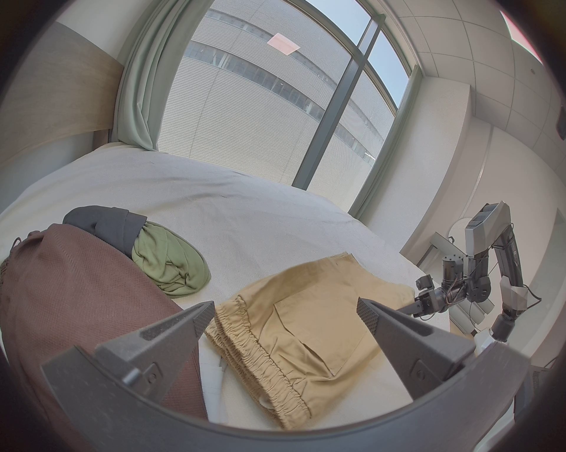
From the surface at (210, 157), how far is the surface at (340, 165) in cm? Digits only. 134.4
Let me check the distance from the surface at (278, 166) to the surface at (312, 129). Report lengths in cm. Digits only. 50.8
From where this photo was taken, how far away is the surface at (210, 157) in cm? Digits only. 101.7
Estimate the camera's range to the surface at (291, 204). Report lengths in cm. Digits only. 80.6
is the surface at (154, 288) closer than 7 cm to the camera No.
